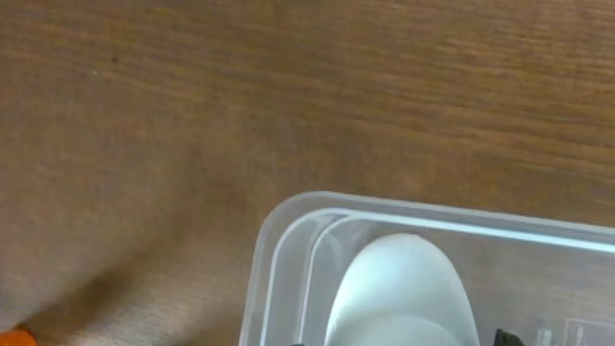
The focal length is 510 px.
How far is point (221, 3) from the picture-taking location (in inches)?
11.17

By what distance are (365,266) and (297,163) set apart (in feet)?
0.52

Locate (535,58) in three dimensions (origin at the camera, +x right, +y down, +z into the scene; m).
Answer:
(0.108, -0.055, 0.229)

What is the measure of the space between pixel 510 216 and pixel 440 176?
0.125ft

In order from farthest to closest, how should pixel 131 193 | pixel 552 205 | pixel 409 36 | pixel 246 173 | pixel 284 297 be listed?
pixel 131 193 → pixel 246 173 → pixel 409 36 → pixel 552 205 → pixel 284 297

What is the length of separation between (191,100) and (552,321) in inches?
8.49

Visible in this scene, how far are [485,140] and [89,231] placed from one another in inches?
8.75

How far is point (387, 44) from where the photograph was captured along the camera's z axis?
25.3 cm

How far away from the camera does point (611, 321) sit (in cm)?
21.0

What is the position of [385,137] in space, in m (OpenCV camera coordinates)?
(0.040, -0.018, 0.250)

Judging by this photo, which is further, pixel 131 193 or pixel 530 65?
pixel 131 193

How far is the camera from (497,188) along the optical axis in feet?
0.76

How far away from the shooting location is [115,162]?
0.975 feet

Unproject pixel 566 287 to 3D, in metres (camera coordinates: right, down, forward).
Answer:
(0.119, 0.053, 0.217)

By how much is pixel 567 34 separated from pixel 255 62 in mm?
157

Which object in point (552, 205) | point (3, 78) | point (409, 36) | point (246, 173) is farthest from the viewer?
point (3, 78)

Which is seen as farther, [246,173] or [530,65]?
[246,173]

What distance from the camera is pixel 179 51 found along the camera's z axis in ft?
0.95

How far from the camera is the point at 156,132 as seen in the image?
11.43 inches

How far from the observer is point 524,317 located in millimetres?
222

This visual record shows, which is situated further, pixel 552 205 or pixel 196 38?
pixel 196 38

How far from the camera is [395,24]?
0.828 feet

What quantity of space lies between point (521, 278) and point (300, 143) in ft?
0.42
